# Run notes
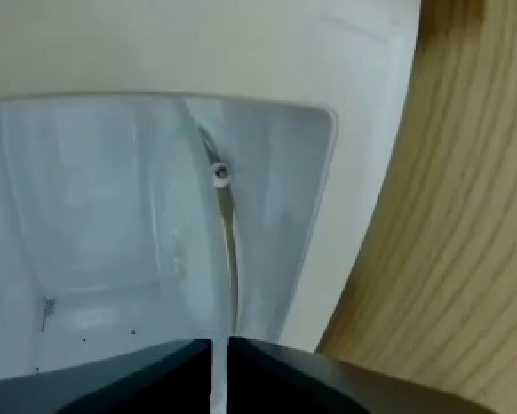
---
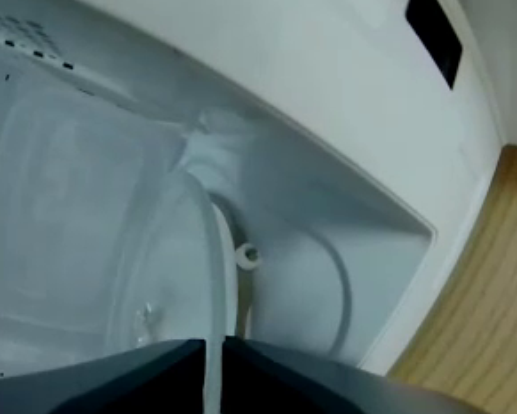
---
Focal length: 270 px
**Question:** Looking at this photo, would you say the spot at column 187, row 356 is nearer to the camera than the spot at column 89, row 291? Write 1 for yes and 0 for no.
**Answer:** 1

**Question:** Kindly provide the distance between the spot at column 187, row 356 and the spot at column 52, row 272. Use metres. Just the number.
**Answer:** 0.265

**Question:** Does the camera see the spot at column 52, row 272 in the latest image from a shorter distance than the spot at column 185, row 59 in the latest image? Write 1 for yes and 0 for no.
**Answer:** 0

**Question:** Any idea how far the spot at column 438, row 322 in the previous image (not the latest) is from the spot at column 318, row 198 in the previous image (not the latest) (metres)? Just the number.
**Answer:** 0.069

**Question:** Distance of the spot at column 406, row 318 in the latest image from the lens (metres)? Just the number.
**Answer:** 0.072

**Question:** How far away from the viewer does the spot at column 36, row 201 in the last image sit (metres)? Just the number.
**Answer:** 0.218

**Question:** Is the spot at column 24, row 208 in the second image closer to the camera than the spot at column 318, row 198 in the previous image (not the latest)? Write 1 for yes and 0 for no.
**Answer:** 0

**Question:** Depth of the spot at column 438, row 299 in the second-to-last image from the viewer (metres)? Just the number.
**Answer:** 0.088

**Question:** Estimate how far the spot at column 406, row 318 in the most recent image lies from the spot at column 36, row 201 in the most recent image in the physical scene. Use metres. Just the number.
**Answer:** 0.308

